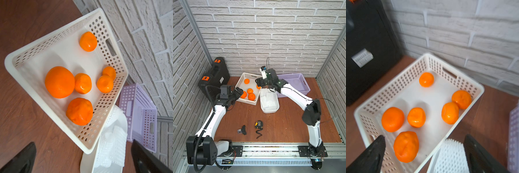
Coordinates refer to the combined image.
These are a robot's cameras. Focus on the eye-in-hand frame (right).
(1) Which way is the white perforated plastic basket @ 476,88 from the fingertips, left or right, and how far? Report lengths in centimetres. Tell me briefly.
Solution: Maybe 15.7 cm to the right.
